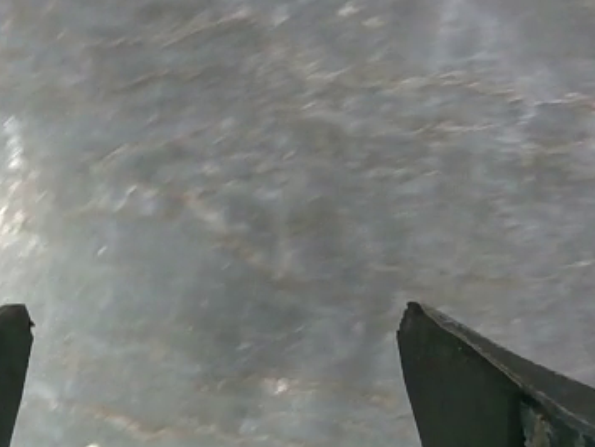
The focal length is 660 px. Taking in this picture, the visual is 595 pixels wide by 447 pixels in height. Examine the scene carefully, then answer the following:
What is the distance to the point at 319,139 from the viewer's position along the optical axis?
0.251 metres

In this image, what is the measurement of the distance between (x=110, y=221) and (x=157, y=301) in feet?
0.114

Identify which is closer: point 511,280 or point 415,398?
point 415,398

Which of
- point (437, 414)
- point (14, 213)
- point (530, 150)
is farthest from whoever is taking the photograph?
point (530, 150)

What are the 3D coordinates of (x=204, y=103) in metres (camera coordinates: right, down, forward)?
(-0.035, -0.045, 0.246)

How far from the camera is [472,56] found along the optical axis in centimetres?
25.7

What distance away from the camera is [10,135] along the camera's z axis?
0.238 metres

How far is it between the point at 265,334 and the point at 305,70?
0.100 metres

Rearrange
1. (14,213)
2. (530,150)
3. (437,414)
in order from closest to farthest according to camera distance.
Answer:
(437,414) → (14,213) → (530,150)

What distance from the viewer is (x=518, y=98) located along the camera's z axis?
25.9 cm

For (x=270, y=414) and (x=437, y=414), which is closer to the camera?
(x=437, y=414)

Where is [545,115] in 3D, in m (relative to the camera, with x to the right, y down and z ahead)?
(0.092, -0.040, 0.260)

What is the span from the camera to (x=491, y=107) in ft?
0.845

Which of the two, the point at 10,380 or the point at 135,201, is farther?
the point at 135,201

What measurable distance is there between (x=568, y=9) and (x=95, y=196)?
0.628 ft

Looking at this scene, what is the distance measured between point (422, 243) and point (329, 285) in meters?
0.038

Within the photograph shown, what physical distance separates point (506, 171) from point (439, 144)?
2.7 cm

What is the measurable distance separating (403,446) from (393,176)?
10.2 centimetres

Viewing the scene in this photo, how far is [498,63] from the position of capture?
0.846 feet

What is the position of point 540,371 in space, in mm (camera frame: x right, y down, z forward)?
(37, 23, 106)

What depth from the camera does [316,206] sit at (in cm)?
25.0

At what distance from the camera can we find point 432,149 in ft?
0.837

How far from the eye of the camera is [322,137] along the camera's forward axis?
0.823 ft
